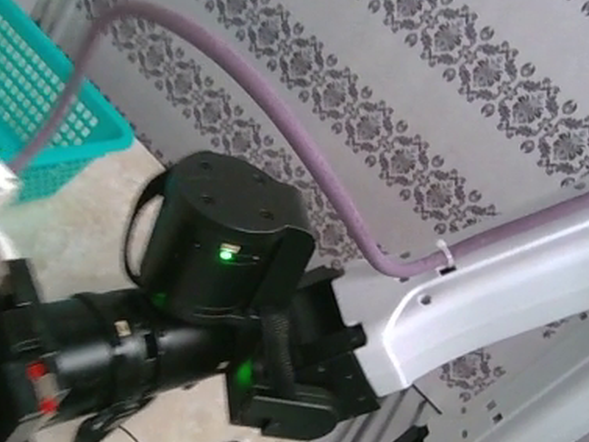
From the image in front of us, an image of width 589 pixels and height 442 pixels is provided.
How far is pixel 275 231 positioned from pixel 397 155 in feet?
1.77

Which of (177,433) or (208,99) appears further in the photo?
(208,99)

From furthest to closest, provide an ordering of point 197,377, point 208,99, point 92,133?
point 208,99
point 92,133
point 197,377

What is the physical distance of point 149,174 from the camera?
77.5cm

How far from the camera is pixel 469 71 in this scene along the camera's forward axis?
2.366ft

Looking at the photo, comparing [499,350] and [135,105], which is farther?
[135,105]

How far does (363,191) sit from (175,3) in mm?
363

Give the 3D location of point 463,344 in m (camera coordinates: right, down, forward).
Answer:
(0.086, 0.064, 0.319)

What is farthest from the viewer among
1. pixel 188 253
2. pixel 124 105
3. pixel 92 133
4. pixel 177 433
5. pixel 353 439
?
pixel 124 105

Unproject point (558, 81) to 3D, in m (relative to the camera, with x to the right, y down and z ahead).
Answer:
(0.278, -0.146, 0.690)

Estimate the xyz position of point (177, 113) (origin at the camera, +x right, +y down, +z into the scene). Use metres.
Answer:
(-0.167, -0.152, 0.879)

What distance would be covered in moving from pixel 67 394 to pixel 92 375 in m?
0.01

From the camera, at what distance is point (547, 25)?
2.244ft

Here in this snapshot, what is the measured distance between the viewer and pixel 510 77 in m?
0.71

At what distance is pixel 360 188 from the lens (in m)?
0.79

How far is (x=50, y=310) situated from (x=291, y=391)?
11.9 centimetres

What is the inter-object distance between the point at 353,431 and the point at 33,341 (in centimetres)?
51.4

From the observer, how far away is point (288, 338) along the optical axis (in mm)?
309

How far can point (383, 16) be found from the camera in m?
0.75

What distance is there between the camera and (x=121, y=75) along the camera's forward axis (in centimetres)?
90.4

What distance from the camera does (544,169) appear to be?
710 mm

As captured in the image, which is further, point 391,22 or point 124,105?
point 124,105

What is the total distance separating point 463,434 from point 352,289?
198 mm
